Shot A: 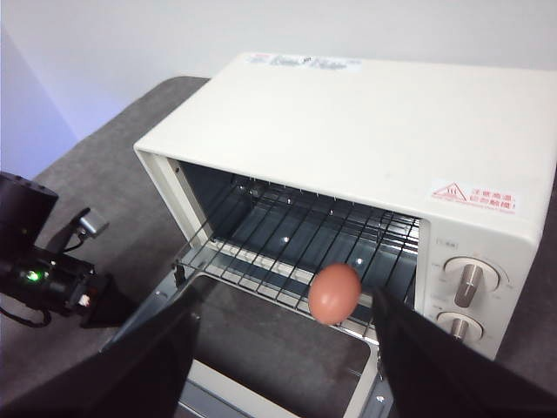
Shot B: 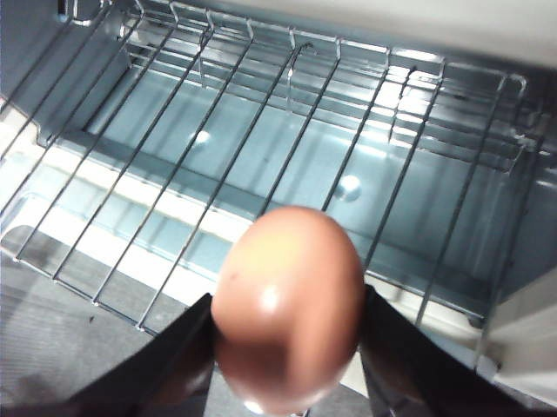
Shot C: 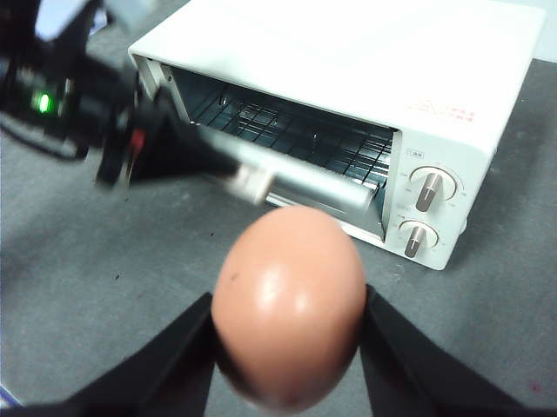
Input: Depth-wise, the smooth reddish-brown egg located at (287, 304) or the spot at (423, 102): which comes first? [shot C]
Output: The smooth reddish-brown egg located at (287, 304).
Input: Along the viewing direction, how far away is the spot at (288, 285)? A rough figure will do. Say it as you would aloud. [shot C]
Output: Ten centimetres.
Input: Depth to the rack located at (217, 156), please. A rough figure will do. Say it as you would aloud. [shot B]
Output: Twenty-five centimetres.
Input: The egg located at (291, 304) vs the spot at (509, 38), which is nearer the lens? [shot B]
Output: The egg located at (291, 304).
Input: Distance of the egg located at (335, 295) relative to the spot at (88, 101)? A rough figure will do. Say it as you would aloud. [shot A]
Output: One hundred nineteen centimetres.
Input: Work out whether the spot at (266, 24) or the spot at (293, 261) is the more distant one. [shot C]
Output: The spot at (266, 24).
